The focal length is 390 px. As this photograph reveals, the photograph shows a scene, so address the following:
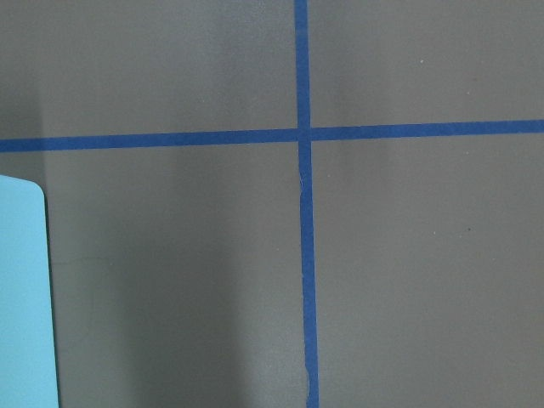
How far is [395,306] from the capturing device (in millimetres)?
309

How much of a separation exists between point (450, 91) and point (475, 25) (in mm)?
54

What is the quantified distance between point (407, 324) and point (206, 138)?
215 millimetres

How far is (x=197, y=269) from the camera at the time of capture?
0.308 m

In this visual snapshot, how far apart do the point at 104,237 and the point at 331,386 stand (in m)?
0.214

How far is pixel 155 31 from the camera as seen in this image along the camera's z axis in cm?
30.2

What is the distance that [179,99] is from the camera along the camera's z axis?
11.96 inches

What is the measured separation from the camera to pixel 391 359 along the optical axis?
0.311 meters

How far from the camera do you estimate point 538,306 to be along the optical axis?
0.309m

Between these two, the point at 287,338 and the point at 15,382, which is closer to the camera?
the point at 15,382

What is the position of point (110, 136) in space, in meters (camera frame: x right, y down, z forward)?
(-0.126, -0.051, 0.305)

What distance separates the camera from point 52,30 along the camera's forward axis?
302 millimetres

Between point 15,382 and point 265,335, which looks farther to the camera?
point 265,335

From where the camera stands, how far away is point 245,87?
0.304 m

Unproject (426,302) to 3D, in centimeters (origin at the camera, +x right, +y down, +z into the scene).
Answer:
(12.2, 7.9, 30.9)

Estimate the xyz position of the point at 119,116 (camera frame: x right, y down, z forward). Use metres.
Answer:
(-0.119, -0.067, 0.304)

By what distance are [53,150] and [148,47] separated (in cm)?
10.9

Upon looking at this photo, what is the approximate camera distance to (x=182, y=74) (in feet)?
0.995

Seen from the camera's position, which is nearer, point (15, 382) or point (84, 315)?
point (15, 382)

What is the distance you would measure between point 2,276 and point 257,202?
17.4 centimetres

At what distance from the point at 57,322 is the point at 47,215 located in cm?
8.5
